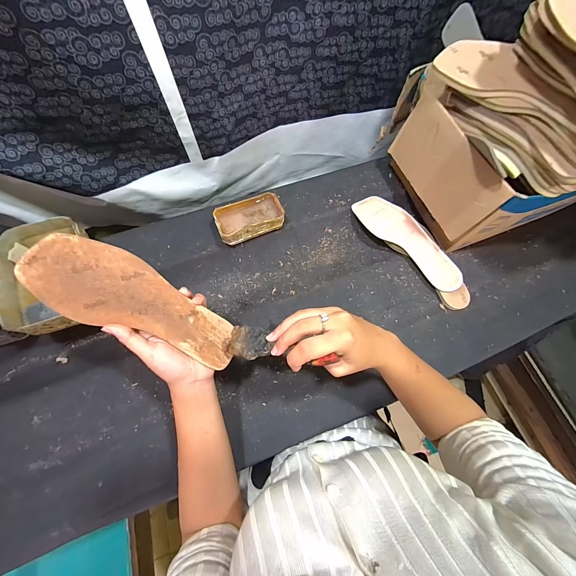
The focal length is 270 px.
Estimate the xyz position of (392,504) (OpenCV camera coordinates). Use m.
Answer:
(0.090, 0.185, 0.231)

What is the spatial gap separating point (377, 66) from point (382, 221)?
1.216 feet

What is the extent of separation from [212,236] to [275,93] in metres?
0.36

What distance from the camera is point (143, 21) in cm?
39.3

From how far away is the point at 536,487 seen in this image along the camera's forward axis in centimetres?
22.5

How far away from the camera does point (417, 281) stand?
518 millimetres

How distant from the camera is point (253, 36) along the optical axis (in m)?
0.48

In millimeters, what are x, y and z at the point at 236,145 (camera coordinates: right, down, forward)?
(-125, -347, 652)

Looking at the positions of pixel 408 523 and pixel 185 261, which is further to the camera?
pixel 185 261

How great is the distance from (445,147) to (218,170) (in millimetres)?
499

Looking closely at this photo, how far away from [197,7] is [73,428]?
0.67 m

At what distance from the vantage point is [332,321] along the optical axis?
0.903 ft

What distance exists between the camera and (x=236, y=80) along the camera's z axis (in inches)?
20.67

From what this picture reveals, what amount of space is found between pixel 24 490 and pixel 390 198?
79.4 centimetres

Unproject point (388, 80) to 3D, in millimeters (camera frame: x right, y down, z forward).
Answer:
(238, -494, 638)

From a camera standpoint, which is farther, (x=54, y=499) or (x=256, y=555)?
(x=54, y=499)

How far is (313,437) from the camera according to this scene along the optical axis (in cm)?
41.7

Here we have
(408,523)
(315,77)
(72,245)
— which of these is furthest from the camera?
(315,77)

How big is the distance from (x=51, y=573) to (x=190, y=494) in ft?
1.75

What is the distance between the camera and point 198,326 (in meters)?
0.33

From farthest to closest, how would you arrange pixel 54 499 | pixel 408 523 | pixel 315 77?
pixel 315 77 > pixel 54 499 > pixel 408 523

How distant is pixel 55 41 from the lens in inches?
14.51

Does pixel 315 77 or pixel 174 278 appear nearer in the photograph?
pixel 174 278
